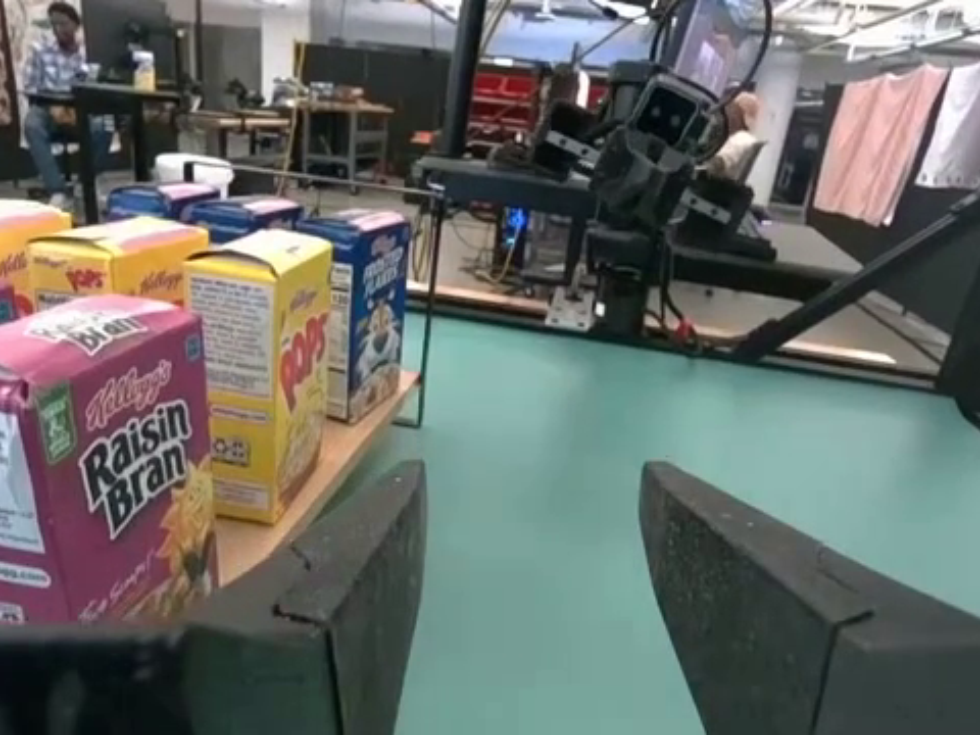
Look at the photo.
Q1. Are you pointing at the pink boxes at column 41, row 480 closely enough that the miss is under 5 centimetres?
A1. no

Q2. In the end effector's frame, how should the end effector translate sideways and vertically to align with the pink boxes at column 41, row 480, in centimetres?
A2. left 11.3 centimetres, down 2.2 centimetres

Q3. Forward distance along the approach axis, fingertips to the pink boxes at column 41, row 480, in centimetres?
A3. around 4.1 centimetres

